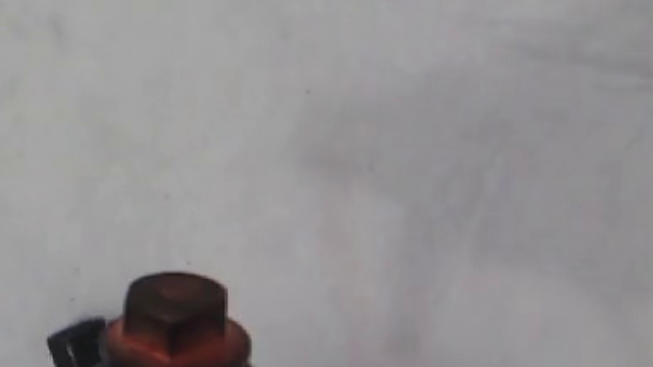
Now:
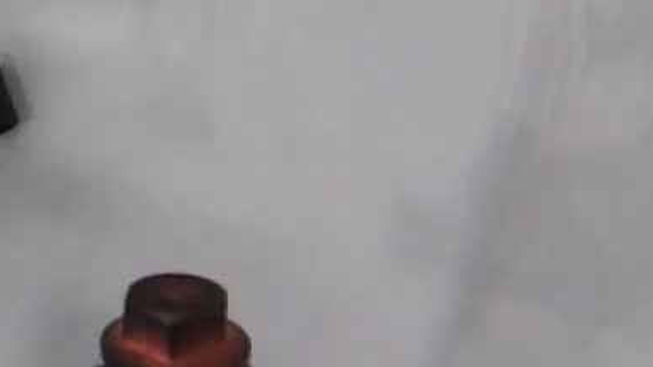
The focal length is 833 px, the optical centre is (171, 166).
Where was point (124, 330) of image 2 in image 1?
on the gripper
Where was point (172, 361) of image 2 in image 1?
moved
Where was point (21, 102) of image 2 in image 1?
out of view
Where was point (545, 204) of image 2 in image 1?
out of view
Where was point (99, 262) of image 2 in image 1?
out of view
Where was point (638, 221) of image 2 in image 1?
out of view
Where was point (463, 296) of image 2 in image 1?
out of view
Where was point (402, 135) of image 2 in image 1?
out of view
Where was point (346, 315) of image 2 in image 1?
out of view
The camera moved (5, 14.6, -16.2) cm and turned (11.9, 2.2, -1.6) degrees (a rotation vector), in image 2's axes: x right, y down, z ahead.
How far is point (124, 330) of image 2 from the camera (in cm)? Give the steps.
Same point in image 1: it moves with the camera, so can't triangulate
Estimated depth ≈ 10.4 cm
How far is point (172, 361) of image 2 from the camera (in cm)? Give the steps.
Same point in image 1: it moved, so can't triangulate
Estimated depth ≈ 9.8 cm
